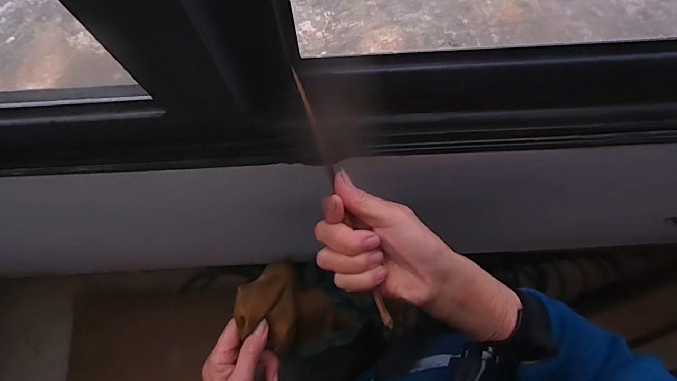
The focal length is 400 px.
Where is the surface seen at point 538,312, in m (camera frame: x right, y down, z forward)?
(0.166, 0.101, 0.329)

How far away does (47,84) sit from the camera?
39.5cm

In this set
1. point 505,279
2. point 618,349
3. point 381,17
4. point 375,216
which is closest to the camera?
point 375,216

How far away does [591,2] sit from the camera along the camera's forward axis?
0.41 m

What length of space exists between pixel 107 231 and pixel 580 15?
5.520 feet

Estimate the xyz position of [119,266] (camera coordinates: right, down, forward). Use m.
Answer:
(-0.873, 0.304, 1.582)

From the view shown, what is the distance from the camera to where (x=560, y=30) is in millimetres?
398

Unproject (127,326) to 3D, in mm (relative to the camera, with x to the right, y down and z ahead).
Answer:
(-802, 517, 1506)

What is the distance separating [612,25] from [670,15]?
6.5 centimetres

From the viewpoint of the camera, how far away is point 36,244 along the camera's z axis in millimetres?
1498

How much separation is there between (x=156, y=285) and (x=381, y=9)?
145.2cm

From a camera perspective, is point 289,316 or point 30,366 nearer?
point 289,316

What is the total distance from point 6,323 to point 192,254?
0.70m

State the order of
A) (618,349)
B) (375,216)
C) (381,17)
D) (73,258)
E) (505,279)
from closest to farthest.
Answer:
(375,216), (618,349), (381,17), (505,279), (73,258)

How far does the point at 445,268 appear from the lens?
0.996 ft

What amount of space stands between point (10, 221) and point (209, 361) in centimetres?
153.9

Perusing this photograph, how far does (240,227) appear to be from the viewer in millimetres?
1751

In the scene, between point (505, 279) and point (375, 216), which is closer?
point (375, 216)

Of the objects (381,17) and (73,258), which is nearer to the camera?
(381,17)

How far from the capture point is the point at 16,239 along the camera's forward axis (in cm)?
148.3

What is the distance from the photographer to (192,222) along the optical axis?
170.9cm

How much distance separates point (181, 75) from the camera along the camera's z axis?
25.0 cm

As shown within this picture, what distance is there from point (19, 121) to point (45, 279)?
1547 millimetres
